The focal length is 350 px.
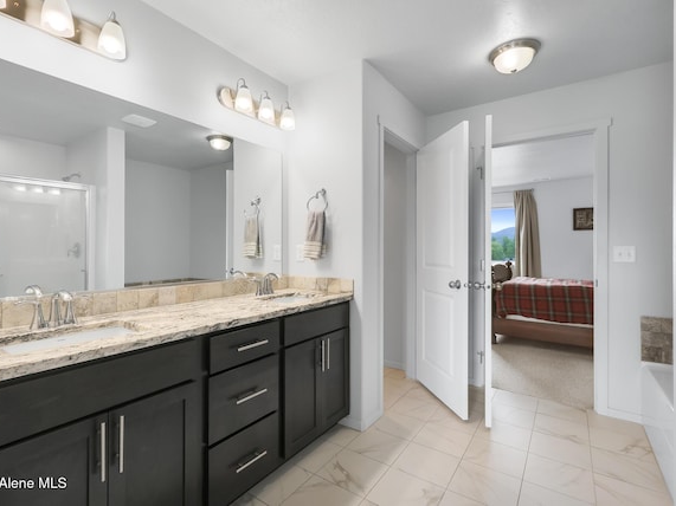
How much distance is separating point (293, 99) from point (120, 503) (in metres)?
2.49

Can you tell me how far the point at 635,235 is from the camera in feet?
8.10

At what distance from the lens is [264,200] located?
2485 millimetres

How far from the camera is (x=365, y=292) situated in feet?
7.59

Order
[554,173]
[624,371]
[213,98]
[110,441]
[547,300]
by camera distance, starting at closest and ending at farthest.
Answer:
1. [110,441]
2. [213,98]
3. [624,371]
4. [547,300]
5. [554,173]

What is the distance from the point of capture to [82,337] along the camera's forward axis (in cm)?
135

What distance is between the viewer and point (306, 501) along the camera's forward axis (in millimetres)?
1616

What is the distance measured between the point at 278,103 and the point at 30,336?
2.04 m

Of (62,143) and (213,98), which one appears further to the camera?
(213,98)

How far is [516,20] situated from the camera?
6.36ft

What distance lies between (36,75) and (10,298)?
0.90m

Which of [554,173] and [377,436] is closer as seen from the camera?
[377,436]

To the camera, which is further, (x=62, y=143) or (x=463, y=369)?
(x=463, y=369)

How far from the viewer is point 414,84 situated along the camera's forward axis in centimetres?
268

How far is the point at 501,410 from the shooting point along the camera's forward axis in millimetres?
2617

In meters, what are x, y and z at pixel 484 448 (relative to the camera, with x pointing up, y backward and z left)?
(-1.15, -2.10, -0.86)

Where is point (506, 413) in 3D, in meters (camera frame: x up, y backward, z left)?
(-1.15, -2.58, -1.20)

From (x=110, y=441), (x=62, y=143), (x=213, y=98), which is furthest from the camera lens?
(x=213, y=98)

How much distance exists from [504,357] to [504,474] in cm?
218

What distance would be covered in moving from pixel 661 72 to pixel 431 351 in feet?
8.07

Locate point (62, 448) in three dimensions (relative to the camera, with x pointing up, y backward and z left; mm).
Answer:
(-561, -974, 792)

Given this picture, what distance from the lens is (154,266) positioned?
1.83 m

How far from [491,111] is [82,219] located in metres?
3.03
